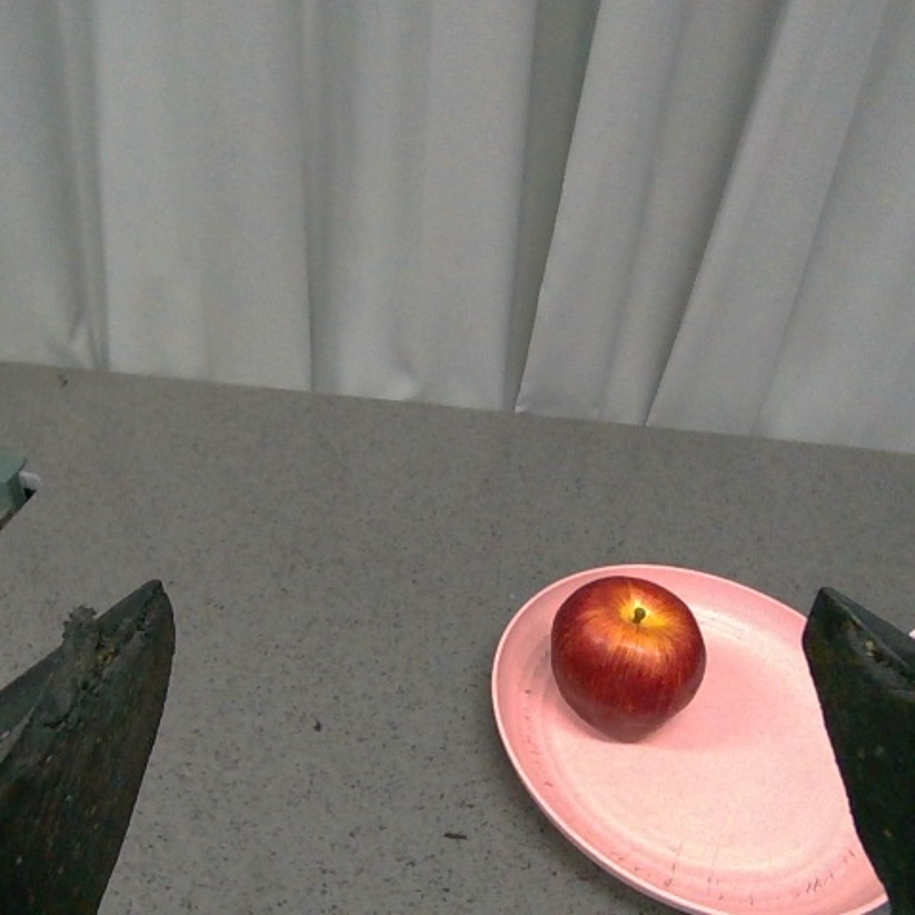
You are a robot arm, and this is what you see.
- In the real world, how wide is the apple?
- Roughly 0.080 metres.
